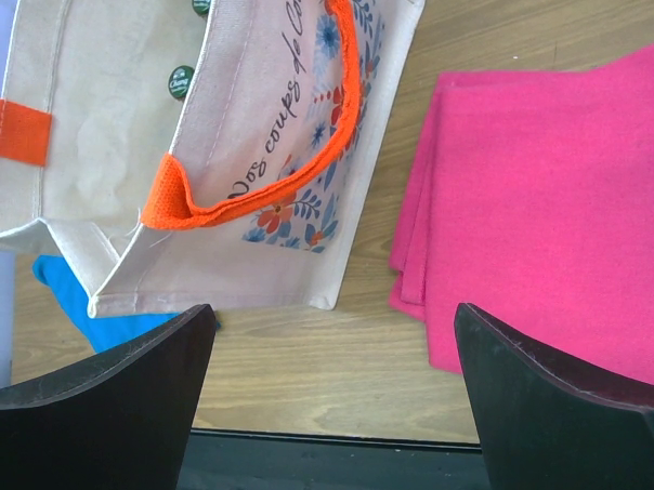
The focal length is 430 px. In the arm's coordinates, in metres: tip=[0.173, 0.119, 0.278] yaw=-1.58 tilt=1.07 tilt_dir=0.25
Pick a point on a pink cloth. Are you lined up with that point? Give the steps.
Pink cloth: at (547, 216)
Spot straight below the gripper: (470, 316)
Offset right in the picture ≈ 0.070 m
Offset up in the picture ≈ 0.079 m
Picture right, in the arm's axes = (cos(yaw), sin(yaw)) = (cos(-1.58), sin(-1.58)) = (-0.009, -1.000)
Picture up, in the arm's axes = (-sin(yaw), cos(yaw)) = (1.000, -0.009)
Move = offset right × picture right + offset up × picture up = 0.070 × (-0.009, -1.000) + 0.079 × (1.000, -0.009) = (0.078, -0.071) m
New position = tip + move = (0.173, 0.119) + (0.078, -0.071) = (0.251, 0.048) m
Length of the move = √(0.078² + (-0.071)²) = 0.105 m
Lined up (within 0.02 m)? 0.105 ≥ 0.02, so no
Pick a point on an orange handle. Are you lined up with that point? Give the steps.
Orange handle: at (171, 209)
Spot straight below the gripper: (470, 316)
Offset right in the picture ≈ -0.102 m
Offset up in the picture ≈ 0.055 m
Picture right, in the arm's axes = (cos(yaw), sin(yaw)) = (cos(-1.58), sin(-1.58)) = (-0.009, -1.000)
Picture up, in the arm's axes = (-sin(yaw), cos(yaw)) = (1.000, -0.009)
Move = offset right × picture right + offset up × picture up = -0.102 × (-0.009, -1.000) + 0.055 × (1.000, -0.009) = (0.056, 0.102) m
New position = tip + move = (0.173, 0.119) + (0.056, 0.102) = (0.229, 0.221) m
Length of the move = √(0.056² + 0.102²) = 0.116 m
Lined up (within 0.02 m)? 0.116 ≥ 0.02, so no
